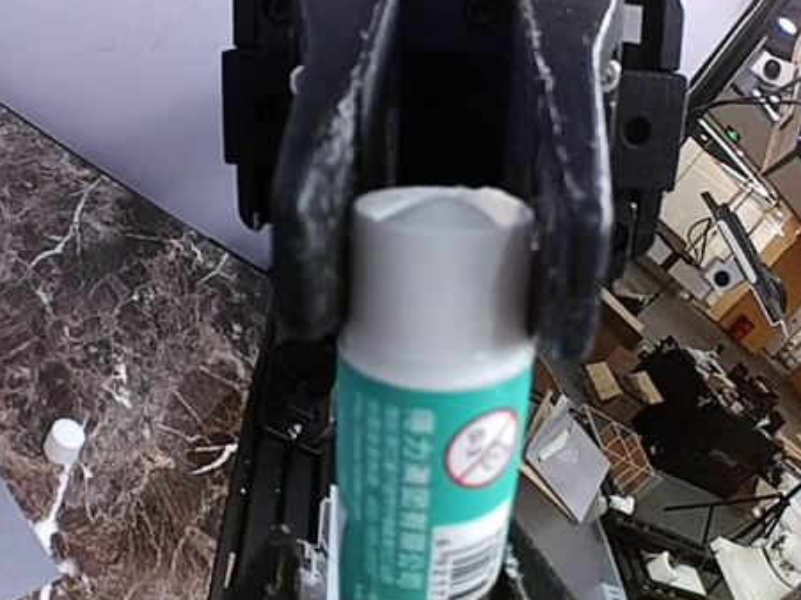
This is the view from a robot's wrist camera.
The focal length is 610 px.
The white cap at x=66, y=435 would fall on which page of a book spread, left or right, if the image is printed as-is? Return JSON.
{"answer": "left"}

Which side, left or right, should the arm veer to avoid clipping the white cap at x=66, y=435? Return JSON.
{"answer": "right"}

